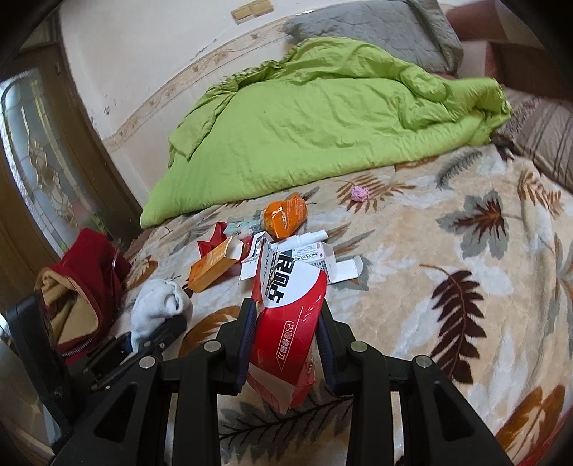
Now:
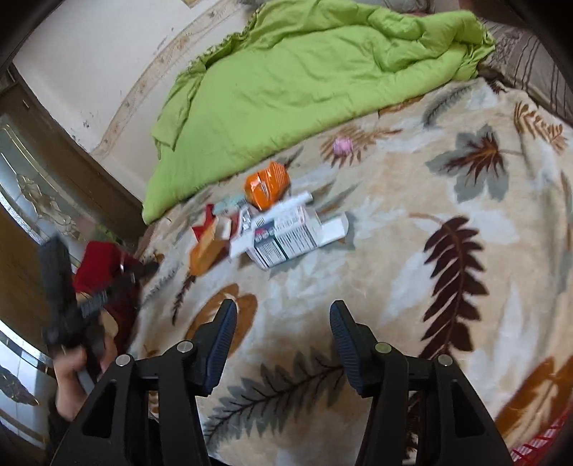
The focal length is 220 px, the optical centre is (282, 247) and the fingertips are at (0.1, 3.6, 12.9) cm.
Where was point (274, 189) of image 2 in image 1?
[292, 221]
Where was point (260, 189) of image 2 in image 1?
[280, 218]
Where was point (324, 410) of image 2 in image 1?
[329, 440]
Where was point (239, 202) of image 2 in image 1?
[253, 227]
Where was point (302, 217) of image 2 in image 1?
[322, 253]
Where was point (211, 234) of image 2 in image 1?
[221, 252]
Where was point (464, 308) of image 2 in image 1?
[466, 348]
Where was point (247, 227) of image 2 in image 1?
[259, 252]
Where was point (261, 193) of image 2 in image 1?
[281, 221]
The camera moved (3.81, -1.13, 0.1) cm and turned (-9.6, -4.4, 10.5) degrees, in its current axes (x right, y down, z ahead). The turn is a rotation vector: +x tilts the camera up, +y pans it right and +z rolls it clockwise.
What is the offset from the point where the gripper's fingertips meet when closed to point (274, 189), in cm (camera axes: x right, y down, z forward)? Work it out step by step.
Same point in image 1: (292, 221)
Lens distortion: small
With the camera's turn undone = (292, 221) rotated by (9.6, 4.4, -10.5) degrees = (301, 179)
Shift in x = 301 − 274 = 27 px
Pixels from centre = 301 − 282 = 19 px
Depth = (focal length × move right − pixels from centre × move ahead) ÷ shift = (220 × 3.81 − 19 × 0.1) ÷ 27 = (838.2 − 1.9) ÷ 27 = 836.3 ÷ 27 = 31.0 cm
Right of the camera ≈ -1.2 cm
Down from the camera ≈ -8.4 cm
Offset = (right, down, depth) − fingertips = (-1.2, -8.4, 31.0) − (0.1, 3.6, 12.9) = (-1.3, -12.0, 18.1) cm
Is that point where the fingertips would close? no
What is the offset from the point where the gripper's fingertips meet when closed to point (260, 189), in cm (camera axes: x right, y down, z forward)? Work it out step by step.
Same point in image 1: (280, 218)
Lens distortion: small
With the camera's turn undone = (280, 218) rotated by (9.6, 4.4, -10.5) degrees = (288, 179)
Shift in x = 288 − 260 = 28 px
Pixels from centre = 288 − 282 = 6 px
Depth = (focal length × move right − pixels from centre × move ahead) ÷ shift = (220 × 3.81 − 6 × 0.1) ÷ 28 = (838.2 − 0.6) ÷ 28 = 837.6 ÷ 28 = 29.9 cm
Right of the camera ≈ -3.2 cm
Down from the camera ≈ -8.1 cm
Offset = (right, down, depth) − fingertips = (-3.2, -8.1, 29.9) − (0.1, 3.6, 12.9) = (-3.3, -11.7, 17.0) cm
Is that point where the fingertips would close? no
